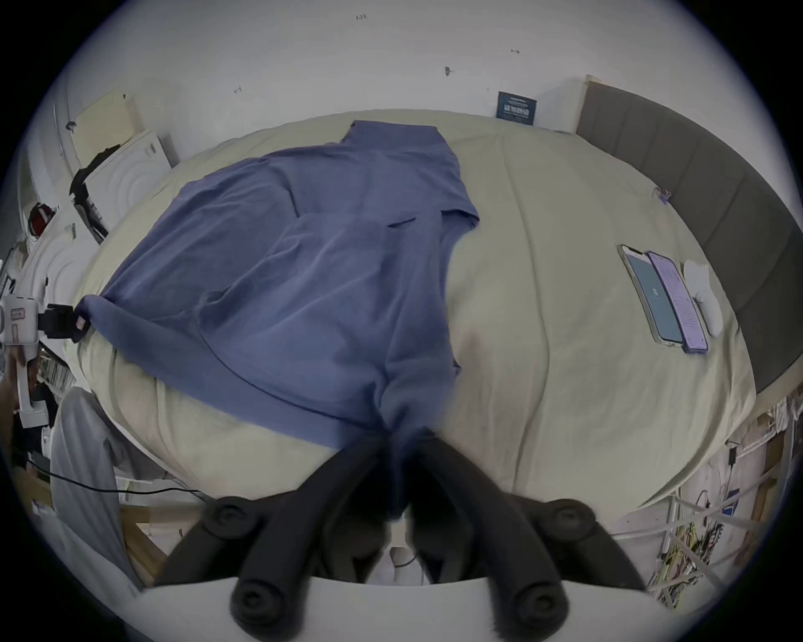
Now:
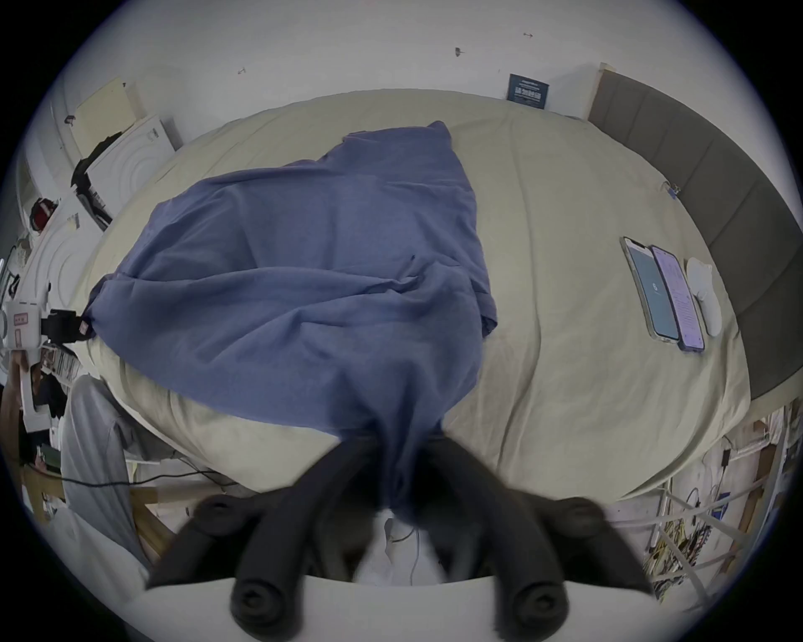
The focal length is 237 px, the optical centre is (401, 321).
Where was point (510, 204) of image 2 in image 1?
[509, 217]
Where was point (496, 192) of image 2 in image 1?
[494, 205]
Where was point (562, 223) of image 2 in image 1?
[560, 234]
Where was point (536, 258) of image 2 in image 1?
[538, 270]
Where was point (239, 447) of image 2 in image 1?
[232, 475]
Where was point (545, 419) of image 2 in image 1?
[560, 434]
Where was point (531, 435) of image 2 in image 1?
[546, 452]
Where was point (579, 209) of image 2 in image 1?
[575, 219]
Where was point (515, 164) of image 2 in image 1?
[510, 178]
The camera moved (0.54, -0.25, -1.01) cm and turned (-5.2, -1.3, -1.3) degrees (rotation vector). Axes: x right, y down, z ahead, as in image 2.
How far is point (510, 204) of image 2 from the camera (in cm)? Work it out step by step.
Match in image 1: (509, 217)
Lens distortion: too large to triangulate
Depth by eye ~ 23.1 cm
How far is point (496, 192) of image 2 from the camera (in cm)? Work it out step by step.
Match in image 1: (494, 205)
Lens distortion: too large to triangulate
Depth by eye ~ 24.1 cm
